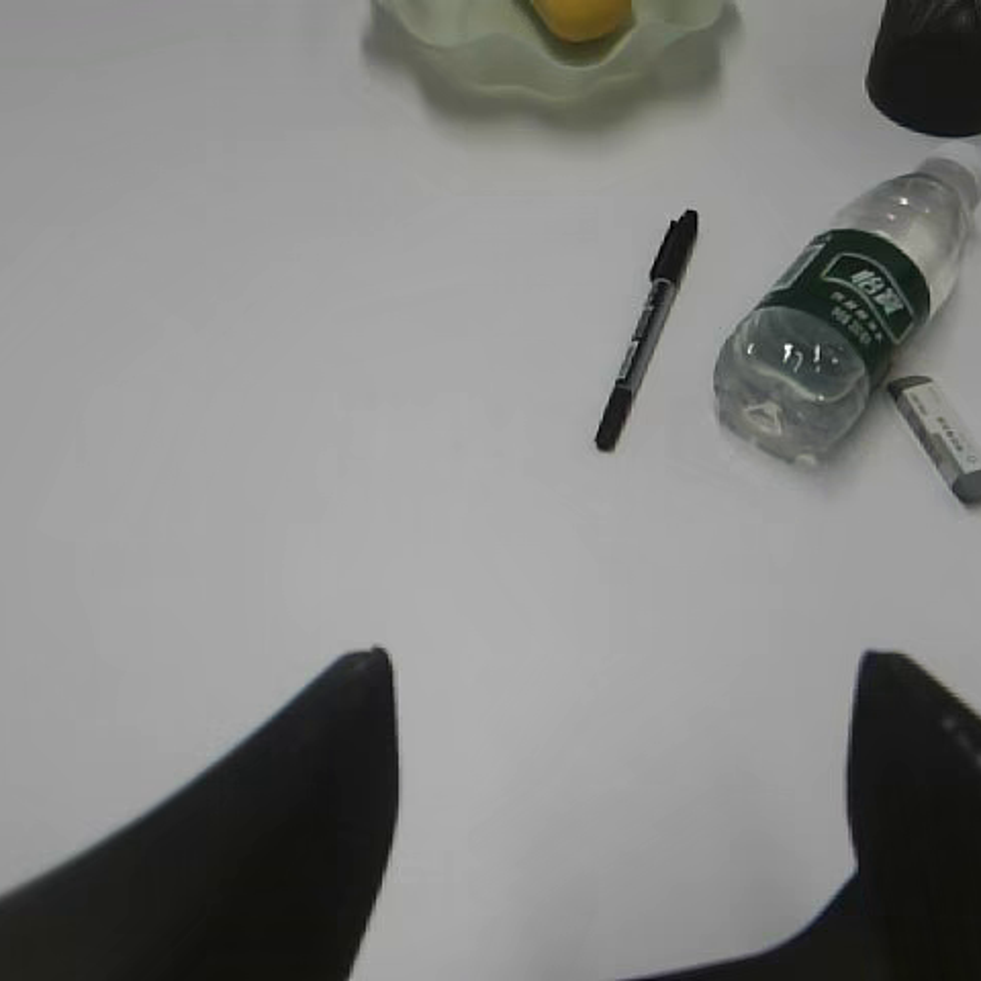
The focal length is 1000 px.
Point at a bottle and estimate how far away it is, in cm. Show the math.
Pixel: (800, 366)
Edge pixels: (804, 252), (912, 332)
Apparent span = √((912 - 804)² + (332 - 252)²) = 134 px
True span ≈ 5.3 cm
Depth = focal length × true span / apparent span = 1000 × 5.3 / 134 = 39.6 cm
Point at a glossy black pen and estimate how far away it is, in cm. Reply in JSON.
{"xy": [677, 244], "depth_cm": 46.3}
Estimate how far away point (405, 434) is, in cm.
41.2
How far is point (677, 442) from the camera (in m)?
0.413
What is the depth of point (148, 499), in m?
0.392
